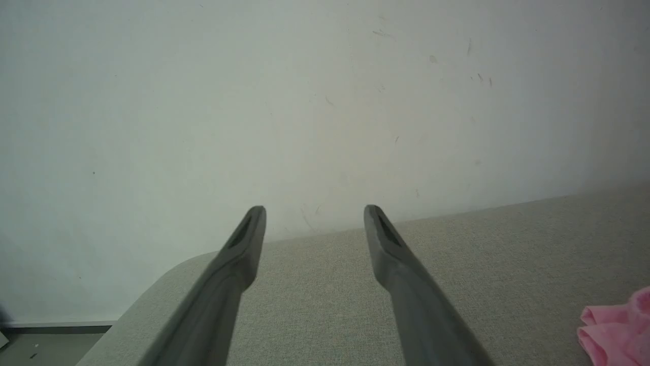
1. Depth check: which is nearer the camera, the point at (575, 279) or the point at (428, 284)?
The point at (428, 284).
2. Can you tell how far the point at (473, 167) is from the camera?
Roughly 500 mm.
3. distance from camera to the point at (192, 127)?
Roughly 508 mm.
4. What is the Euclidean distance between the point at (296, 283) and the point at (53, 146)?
Roughly 660 mm.
